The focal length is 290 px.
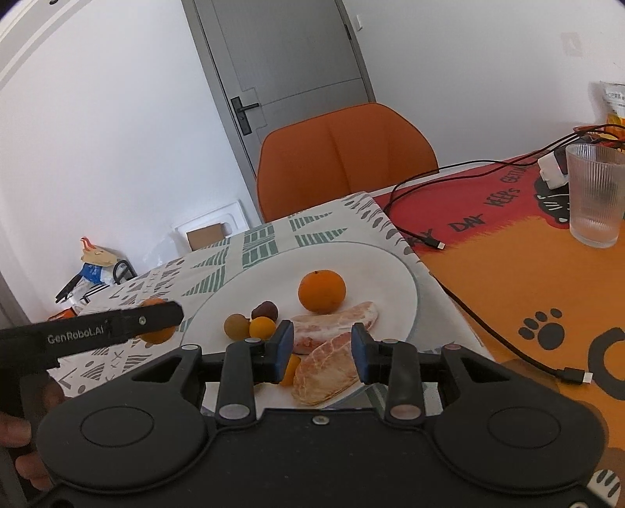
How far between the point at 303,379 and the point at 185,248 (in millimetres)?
1693

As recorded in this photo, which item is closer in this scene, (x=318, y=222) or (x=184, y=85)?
(x=318, y=222)

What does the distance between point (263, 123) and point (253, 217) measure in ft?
1.892

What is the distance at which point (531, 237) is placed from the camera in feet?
0.899

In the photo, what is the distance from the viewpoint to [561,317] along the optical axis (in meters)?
0.174

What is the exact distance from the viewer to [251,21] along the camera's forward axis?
121.9cm

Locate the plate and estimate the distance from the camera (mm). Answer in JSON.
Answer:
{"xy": [367, 260], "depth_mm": 268}

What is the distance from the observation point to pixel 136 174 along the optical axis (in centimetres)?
150.1

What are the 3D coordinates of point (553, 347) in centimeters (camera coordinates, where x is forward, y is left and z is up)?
(15.7, -17.1, -6.6)

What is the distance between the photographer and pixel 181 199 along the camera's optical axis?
162.8 cm

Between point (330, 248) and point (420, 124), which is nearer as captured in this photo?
point (330, 248)

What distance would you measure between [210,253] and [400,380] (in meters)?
0.493

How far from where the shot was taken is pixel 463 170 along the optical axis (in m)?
0.503

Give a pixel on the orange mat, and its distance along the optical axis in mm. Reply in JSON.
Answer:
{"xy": [508, 274], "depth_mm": 240}

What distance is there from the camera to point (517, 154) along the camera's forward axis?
65.3cm

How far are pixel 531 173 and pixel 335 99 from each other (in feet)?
4.504

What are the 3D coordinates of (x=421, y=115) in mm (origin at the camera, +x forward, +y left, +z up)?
(1118, -439, 628)

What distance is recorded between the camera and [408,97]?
3.778ft

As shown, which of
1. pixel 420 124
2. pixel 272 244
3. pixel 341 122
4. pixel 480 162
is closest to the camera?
pixel 272 244

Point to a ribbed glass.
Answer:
(596, 195)
